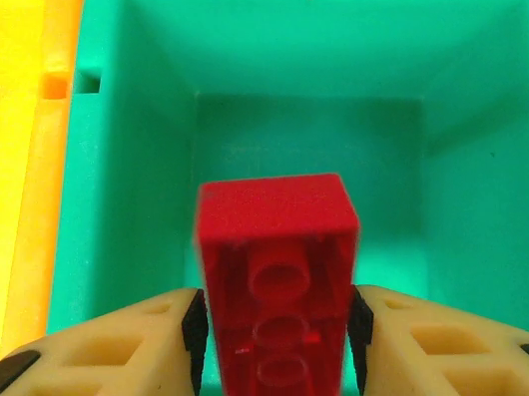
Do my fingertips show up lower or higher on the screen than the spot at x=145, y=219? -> lower
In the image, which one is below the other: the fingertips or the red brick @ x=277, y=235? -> the fingertips
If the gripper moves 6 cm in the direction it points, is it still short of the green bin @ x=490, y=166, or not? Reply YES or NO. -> NO
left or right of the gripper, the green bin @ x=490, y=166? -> right
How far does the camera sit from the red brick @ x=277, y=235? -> about 7 cm
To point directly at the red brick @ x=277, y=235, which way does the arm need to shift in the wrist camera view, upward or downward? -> up
